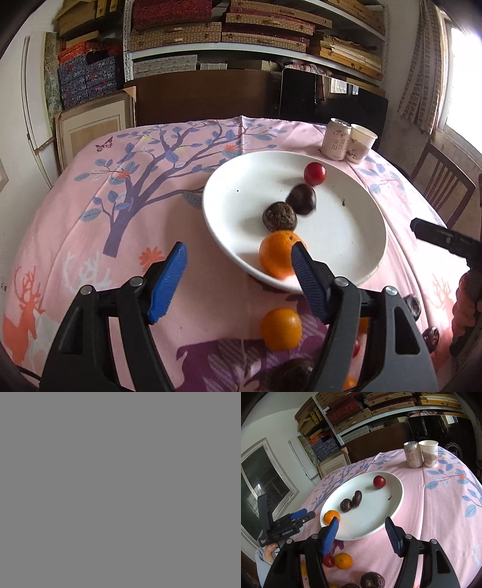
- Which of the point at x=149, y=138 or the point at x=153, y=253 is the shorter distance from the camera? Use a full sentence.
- Comparing the point at x=149, y=138 with the point at x=153, y=253, the nearer to the camera is the point at x=153, y=253.
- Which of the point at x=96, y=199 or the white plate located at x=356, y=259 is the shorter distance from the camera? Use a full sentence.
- Comparing the point at x=96, y=199 with the white plate located at x=356, y=259, the nearer to the camera is the white plate located at x=356, y=259.
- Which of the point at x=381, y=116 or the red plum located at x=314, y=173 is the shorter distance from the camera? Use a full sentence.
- Comparing the point at x=381, y=116 with the red plum located at x=314, y=173, the nearer to the camera is the red plum located at x=314, y=173.
